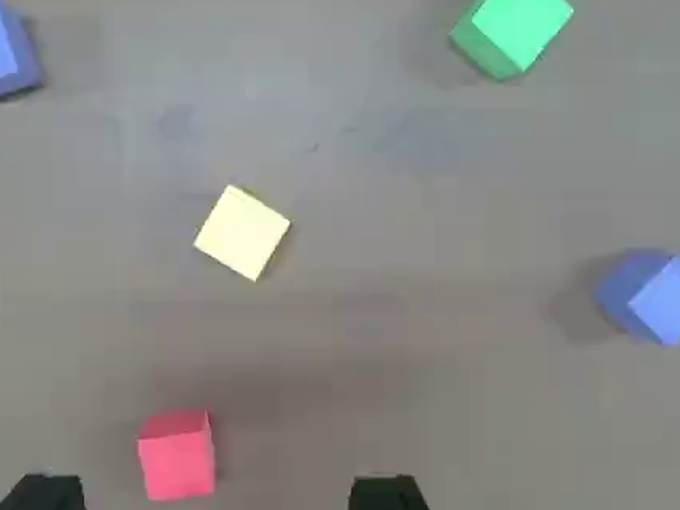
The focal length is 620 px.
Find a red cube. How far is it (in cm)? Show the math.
Location: (177, 456)
Edge pixels: (172, 410), (180, 500)
Apparent size = sqrt((180 - 172)^2 + (500 - 410)^2) = 90 px
True size: about 8.7 cm
Distance = focal length * true size / apparent size = 620 * 8.7 / 90 = 59.9 cm
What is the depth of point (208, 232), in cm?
52.6
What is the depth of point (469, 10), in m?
0.549
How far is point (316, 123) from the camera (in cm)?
56.5
